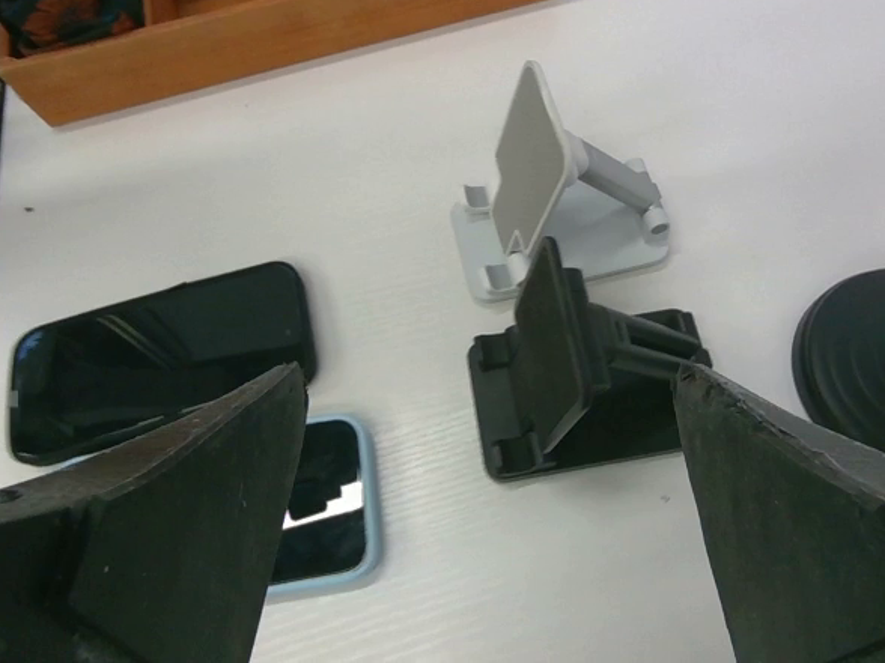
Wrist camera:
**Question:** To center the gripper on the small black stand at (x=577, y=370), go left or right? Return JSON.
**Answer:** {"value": "right"}

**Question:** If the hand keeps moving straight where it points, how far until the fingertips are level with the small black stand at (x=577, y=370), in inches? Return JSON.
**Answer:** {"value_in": 1.6}

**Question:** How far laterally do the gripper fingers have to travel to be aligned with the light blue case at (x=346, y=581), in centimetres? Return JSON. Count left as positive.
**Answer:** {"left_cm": 6.3}

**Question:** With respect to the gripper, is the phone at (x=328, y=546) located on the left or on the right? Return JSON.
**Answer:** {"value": "left"}

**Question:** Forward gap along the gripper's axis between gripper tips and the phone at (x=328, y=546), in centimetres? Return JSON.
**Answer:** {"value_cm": 1.5}

